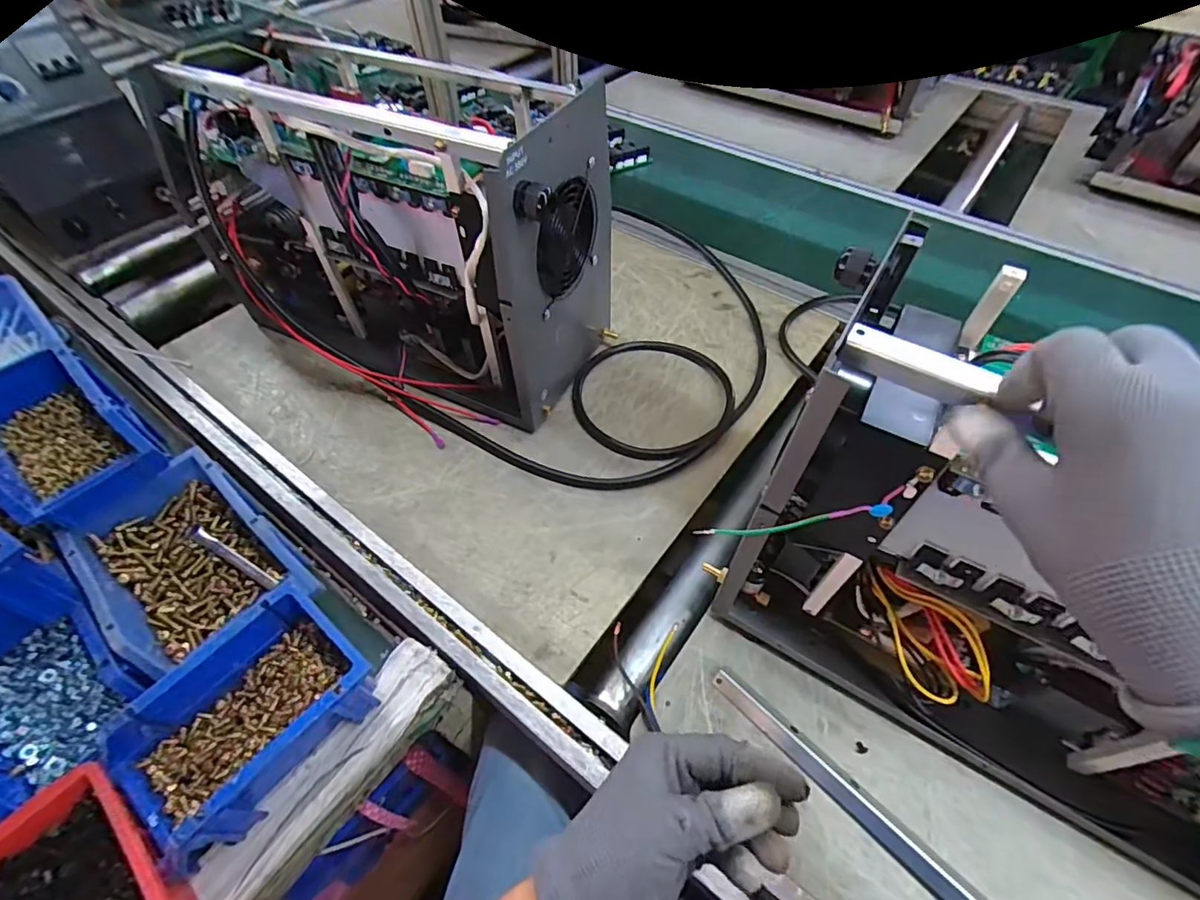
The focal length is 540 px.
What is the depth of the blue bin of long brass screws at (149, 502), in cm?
45.2
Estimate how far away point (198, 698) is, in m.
0.35
